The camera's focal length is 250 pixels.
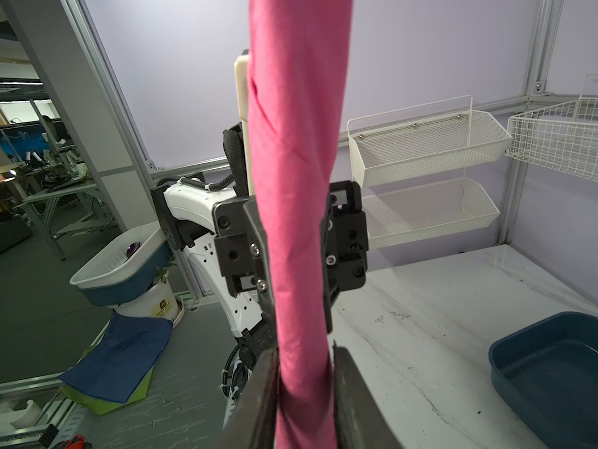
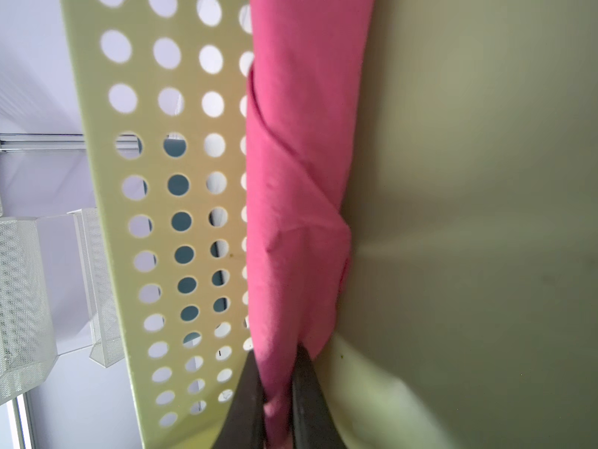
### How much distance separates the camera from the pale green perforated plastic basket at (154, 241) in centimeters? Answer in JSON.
{"value_cm": 10.2}

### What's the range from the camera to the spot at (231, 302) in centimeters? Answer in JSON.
{"value_cm": 13.0}

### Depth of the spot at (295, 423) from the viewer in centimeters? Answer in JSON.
{"value_cm": 7.1}

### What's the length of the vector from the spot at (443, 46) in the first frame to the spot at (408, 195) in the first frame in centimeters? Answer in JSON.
{"value_cm": 34.8}

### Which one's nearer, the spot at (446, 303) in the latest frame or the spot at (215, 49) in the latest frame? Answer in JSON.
{"value": "spot at (446, 303) in the latest frame"}

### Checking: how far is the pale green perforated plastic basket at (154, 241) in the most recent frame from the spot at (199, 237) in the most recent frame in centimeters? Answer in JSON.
{"value_cm": 1.9}

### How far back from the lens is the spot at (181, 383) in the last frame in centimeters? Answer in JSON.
{"value_cm": 12.8}

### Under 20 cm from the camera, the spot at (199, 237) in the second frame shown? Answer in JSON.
{"value": true}

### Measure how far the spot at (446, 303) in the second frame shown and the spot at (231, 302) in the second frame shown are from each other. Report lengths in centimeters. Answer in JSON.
{"value_cm": 9.7}

